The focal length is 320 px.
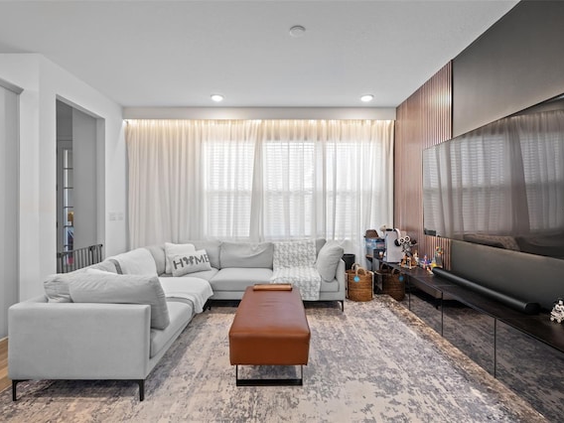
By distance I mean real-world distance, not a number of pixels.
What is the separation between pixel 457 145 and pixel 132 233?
434 centimetres

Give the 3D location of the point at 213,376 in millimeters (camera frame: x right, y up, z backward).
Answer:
(-489, -1189, -2312)

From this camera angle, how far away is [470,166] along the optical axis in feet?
8.72

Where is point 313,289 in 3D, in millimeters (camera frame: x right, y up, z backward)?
(367, -916, -3779)

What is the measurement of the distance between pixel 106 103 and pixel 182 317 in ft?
10.5

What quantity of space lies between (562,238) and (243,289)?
2968mm

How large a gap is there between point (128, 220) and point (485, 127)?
458cm

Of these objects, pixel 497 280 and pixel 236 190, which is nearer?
pixel 497 280

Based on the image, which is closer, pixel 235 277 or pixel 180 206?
pixel 235 277

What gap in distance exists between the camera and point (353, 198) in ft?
15.8

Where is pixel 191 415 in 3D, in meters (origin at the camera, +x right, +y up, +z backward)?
(-0.53, -1.19, -1.88)

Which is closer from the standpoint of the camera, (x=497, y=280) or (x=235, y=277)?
(x=497, y=280)

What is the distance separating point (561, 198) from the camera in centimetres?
183

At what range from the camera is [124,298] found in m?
2.09

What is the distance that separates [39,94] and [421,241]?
4.36 m

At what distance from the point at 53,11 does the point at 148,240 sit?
10.2ft

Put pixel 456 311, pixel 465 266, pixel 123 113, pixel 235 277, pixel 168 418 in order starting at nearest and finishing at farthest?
1. pixel 168 418
2. pixel 456 311
3. pixel 465 266
4. pixel 235 277
5. pixel 123 113

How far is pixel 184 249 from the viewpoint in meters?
4.24

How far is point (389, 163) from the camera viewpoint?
15.9ft

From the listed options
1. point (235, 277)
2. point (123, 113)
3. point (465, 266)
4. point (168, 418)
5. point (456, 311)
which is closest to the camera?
point (168, 418)

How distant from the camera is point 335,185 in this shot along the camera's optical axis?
15.7ft

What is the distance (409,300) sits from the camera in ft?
11.2

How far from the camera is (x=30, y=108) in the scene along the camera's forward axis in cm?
305
